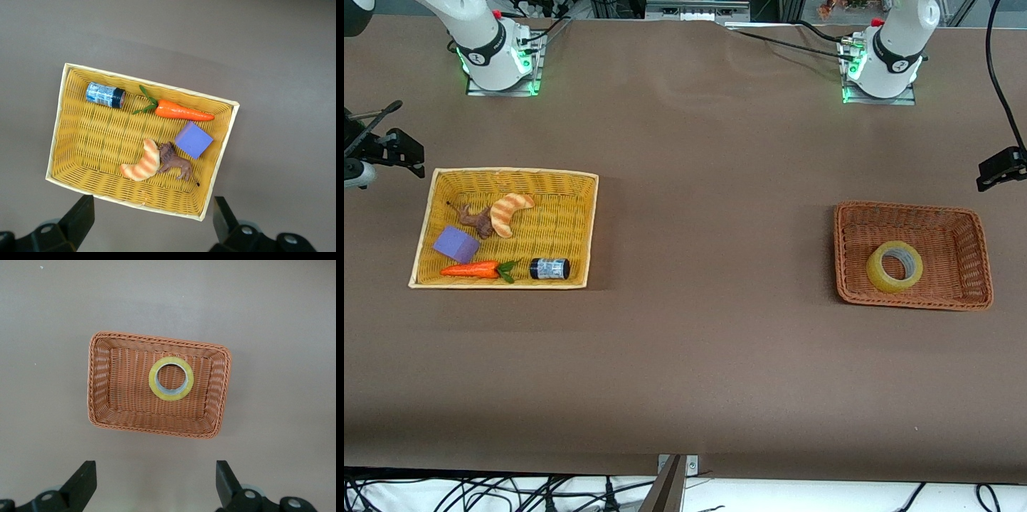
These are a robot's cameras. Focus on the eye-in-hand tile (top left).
Q1. By how much, and which way, is the yellow basket @ (57, 130) off to the side of the gripper? Answer in a sentence.
A1. I need to move sideways to line up with the yellow basket @ (57, 130), and the move is 24.2 centimeters left.

Q2. What vertical jog, in the end effector's frame, puts the fingertips in line with the yellow basket @ (57, 130)? Answer in a sentence.
A2. In gripper coordinates, the vertical delta from the gripper's pointing axis to the yellow basket @ (57, 130) is 1.5 centimeters up.

Q3. Along the approach direction, how far must the gripper still advance to reach the yellow basket @ (57, 130)? Answer in a sentence.
A3. The approach depth from the fingertips to the yellow basket @ (57, 130) is about 30.4 centimeters.

